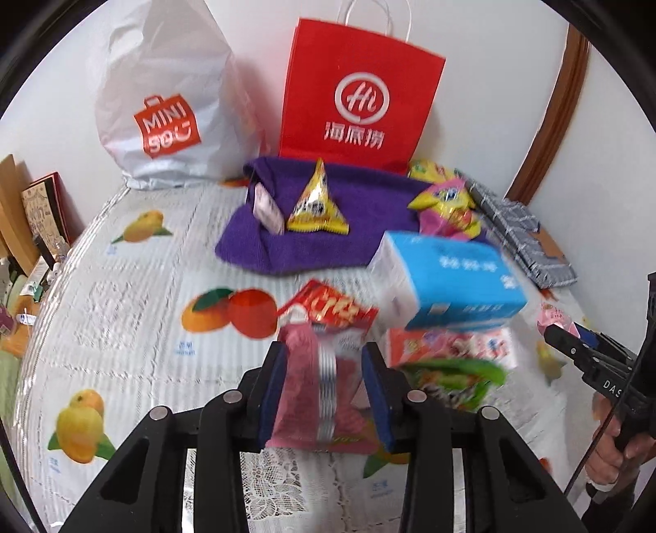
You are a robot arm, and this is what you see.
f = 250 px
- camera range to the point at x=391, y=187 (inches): 16
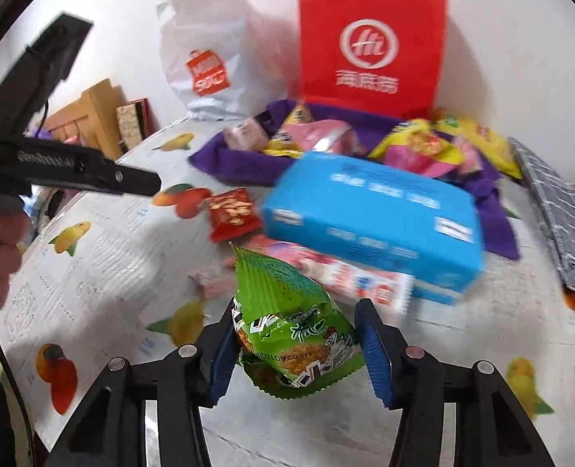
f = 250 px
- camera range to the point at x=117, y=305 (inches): 7
